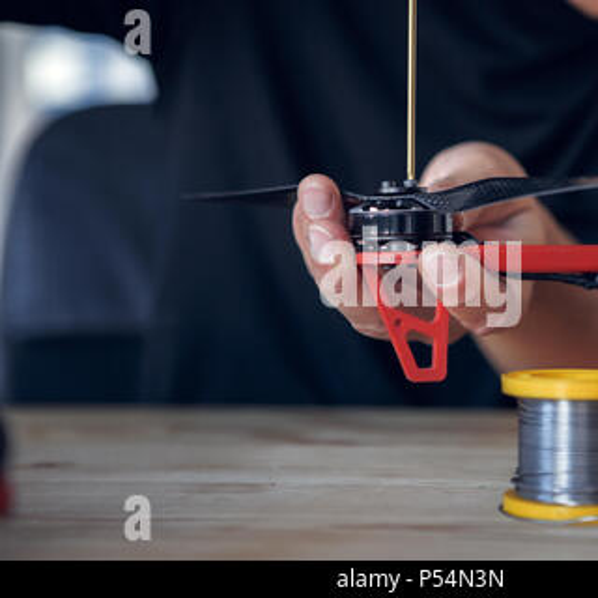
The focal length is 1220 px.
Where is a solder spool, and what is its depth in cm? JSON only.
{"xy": [572, 445], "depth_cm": 34.0}
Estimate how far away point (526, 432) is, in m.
0.35
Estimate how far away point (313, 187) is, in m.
0.36
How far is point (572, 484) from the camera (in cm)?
34.2
